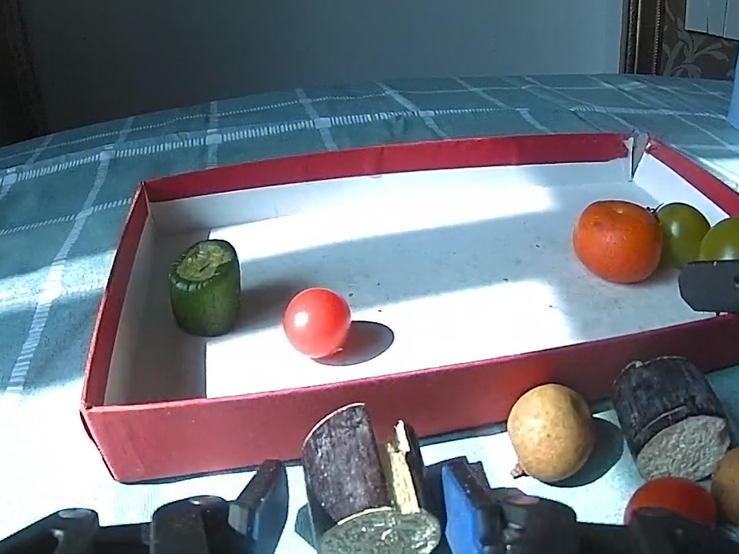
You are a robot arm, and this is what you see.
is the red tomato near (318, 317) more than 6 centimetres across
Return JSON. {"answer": false}
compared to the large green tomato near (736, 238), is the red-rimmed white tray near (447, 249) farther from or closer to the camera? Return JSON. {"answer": "farther"}
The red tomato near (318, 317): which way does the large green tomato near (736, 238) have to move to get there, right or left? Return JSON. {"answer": "left"}
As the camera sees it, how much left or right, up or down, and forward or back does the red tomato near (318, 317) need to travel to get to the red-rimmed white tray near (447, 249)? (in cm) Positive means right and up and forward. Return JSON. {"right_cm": 5.9, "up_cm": 3.7, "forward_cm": 8.0}
